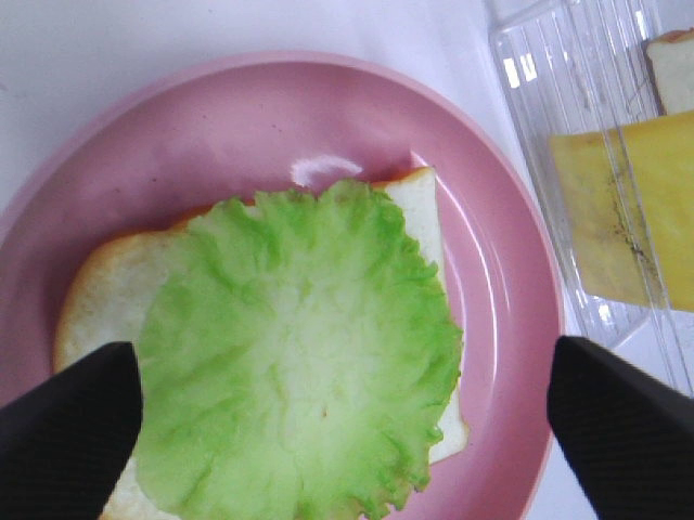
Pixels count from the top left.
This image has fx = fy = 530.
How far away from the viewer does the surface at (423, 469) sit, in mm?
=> approximately 189 mm
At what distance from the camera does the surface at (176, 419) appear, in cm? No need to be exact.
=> approximately 15 cm
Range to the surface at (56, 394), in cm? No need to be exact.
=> approximately 9 cm
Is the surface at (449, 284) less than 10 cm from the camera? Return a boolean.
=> false
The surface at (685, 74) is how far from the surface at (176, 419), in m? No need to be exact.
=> approximately 0.28 m
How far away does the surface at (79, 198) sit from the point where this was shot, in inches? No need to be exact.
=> approximately 6 in
